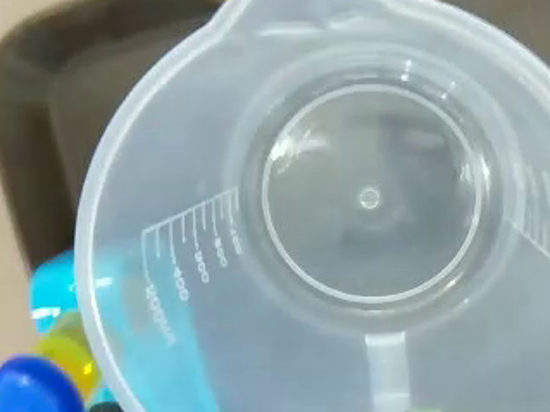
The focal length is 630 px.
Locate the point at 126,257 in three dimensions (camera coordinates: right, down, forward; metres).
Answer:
(-0.028, 0.009, 0.115)

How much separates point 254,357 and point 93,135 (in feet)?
0.53

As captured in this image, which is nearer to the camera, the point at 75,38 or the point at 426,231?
the point at 426,231

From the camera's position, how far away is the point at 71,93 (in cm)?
27.2

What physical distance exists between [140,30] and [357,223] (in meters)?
0.13

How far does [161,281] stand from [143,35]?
0.16 metres

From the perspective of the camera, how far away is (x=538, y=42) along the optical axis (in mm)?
235

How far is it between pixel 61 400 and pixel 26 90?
14.7cm

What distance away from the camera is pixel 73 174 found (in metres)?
0.28

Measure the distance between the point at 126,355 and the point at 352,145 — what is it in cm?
11.2

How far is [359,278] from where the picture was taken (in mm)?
210

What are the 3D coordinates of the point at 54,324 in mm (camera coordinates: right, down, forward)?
(-83, 42, 222)

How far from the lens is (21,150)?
0.848 ft

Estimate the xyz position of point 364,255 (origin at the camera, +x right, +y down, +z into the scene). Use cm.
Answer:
(3.0, 1.7, 21.0)

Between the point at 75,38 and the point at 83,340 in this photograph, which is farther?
the point at 75,38

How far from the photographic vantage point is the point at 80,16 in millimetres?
245

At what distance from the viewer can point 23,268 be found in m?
0.30

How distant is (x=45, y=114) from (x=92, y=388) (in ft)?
0.44

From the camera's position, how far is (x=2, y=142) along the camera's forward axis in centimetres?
25.0

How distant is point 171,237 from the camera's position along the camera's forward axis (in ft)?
0.44
